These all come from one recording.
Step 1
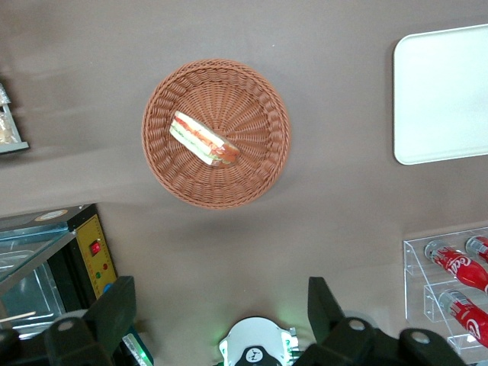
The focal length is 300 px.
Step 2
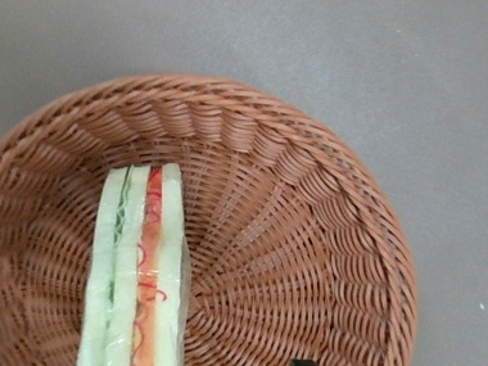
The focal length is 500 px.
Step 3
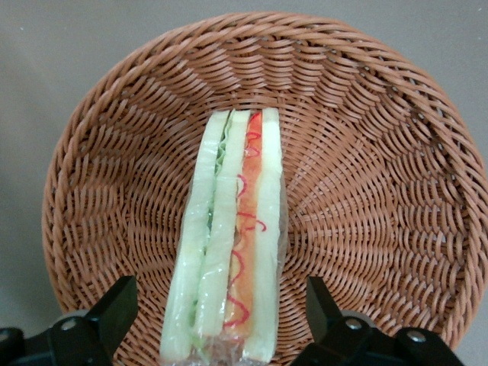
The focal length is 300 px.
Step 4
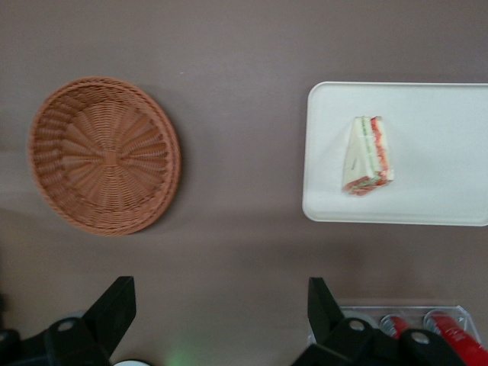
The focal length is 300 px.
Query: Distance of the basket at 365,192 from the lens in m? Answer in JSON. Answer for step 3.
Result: {"estimate_m": 0.220}
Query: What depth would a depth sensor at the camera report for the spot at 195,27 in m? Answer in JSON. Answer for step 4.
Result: {"estimate_m": 0.545}
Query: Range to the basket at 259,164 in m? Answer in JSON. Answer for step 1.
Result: {"estimate_m": 0.633}
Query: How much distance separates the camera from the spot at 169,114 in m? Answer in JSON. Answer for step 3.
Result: {"estimate_m": 0.218}
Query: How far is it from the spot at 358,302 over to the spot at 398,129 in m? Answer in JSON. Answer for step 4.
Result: {"estimate_m": 0.362}
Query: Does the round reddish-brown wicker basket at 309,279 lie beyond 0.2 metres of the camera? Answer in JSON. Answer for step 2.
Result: {"estimate": true}
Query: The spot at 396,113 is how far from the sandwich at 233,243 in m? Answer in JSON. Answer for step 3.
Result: {"estimate_m": 0.130}
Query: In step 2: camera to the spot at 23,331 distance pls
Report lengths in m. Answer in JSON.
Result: {"estimate_m": 0.335}
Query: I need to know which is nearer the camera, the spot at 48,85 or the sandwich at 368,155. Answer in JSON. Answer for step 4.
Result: {"estimate": "sandwich at 368,155"}
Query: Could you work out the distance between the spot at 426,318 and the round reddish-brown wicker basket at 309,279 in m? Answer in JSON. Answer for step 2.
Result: {"estimate_m": 0.093}
